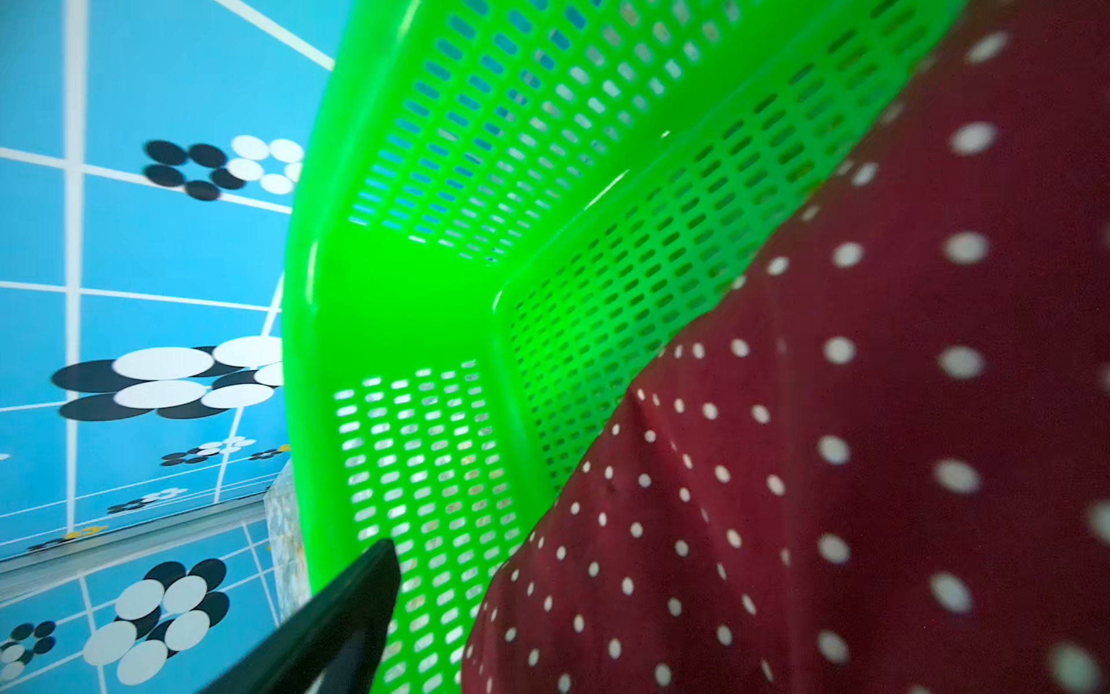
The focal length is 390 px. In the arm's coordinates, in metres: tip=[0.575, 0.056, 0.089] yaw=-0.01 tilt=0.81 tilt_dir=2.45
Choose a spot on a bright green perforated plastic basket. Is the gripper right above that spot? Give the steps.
Bright green perforated plastic basket: at (564, 160)
Where the gripper would land: (702, 477)
Gap right in the image ≈ -0.056 m
Gap up in the image ≈ 0.128 m
Image right, in the arm's axes = (cos(yaw), sin(yaw)) = (cos(-0.01), sin(-0.01)) = (1.000, -0.010)
Image up, in the arm's axes = (-sin(yaw), cos(yaw)) = (0.010, 1.000)
Move = gap right × image right + gap up × image up = -0.056 × (1.000, -0.010) + 0.128 × (0.010, 1.000) = (-0.055, 0.129) m
Goal = tip + move = (0.575, 0.056) + (-0.055, 0.129) = (0.520, 0.185) m
Distance to move = √((-0.055)² + 0.129²) = 0.140 m
Lined up (within 0.02 m)? 0.140 ≥ 0.02, so no
